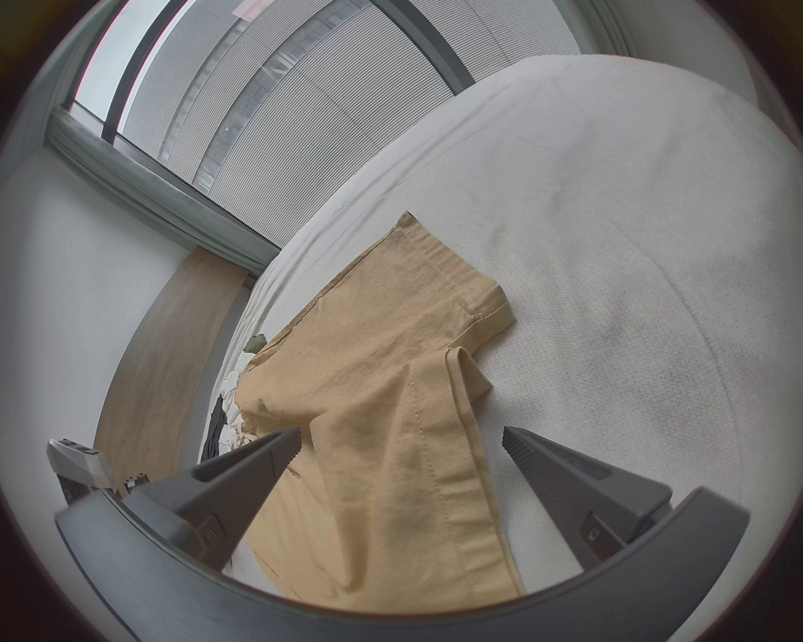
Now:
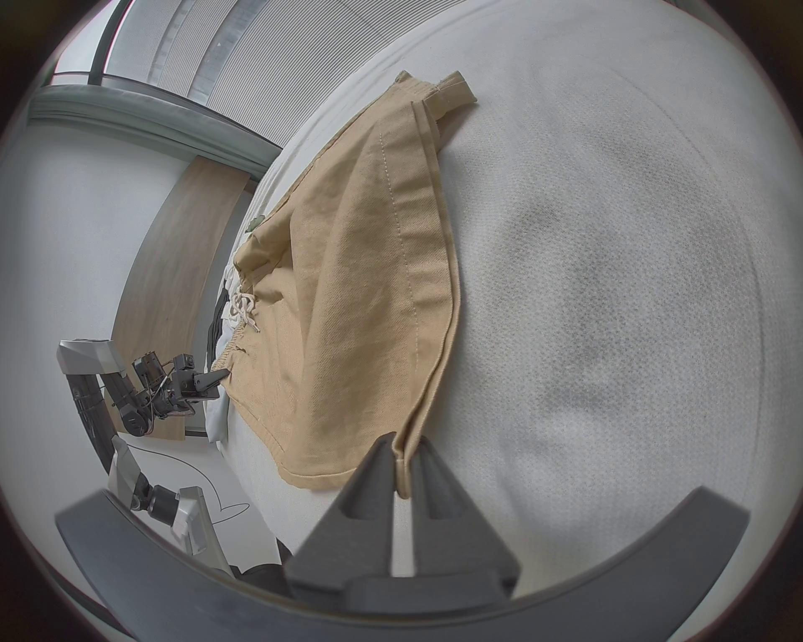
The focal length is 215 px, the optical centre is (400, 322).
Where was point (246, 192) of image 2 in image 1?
[243, 288]
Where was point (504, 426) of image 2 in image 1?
out of view
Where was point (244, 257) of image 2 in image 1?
[250, 413]
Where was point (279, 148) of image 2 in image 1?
[276, 248]
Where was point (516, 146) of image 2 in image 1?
[565, 407]
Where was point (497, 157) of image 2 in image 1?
[546, 419]
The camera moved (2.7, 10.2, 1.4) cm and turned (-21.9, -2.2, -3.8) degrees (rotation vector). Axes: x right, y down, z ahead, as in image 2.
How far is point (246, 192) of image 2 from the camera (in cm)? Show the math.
In image 1: (243, 288)
Lens distortion: too large to triangulate
Depth ≈ 105.1 cm
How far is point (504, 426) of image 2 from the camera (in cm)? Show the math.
In image 1: out of view, so can't triangulate
Depth ≈ 7.0 cm
